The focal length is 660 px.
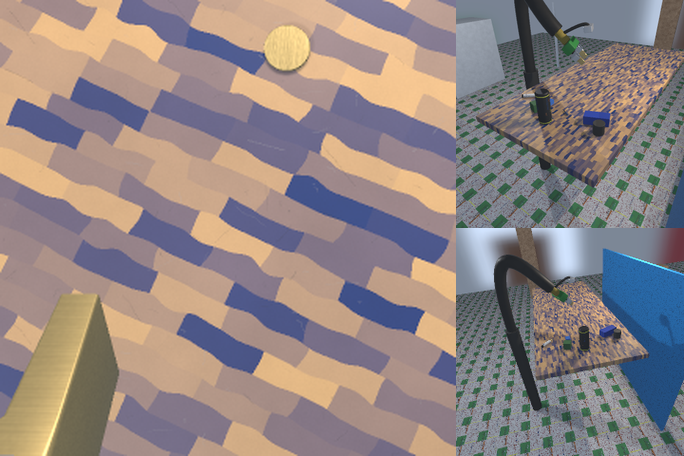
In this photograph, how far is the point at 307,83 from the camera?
282 millimetres

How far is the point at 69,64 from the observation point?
0.299m

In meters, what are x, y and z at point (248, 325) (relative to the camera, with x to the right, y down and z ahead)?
(0.009, 0.040, 0.284)

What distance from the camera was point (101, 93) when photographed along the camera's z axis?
0.296 meters

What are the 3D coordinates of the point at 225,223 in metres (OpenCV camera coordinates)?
(-0.001, -0.002, 0.286)

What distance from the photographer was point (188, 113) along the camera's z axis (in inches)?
11.41

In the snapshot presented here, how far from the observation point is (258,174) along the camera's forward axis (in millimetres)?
285

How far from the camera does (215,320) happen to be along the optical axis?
0.286 meters

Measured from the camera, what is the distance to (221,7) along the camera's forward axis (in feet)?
0.946

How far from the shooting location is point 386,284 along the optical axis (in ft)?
0.904

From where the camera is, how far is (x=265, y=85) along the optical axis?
0.285m

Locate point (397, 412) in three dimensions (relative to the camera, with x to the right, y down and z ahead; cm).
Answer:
(6.9, 7.5, 27.4)
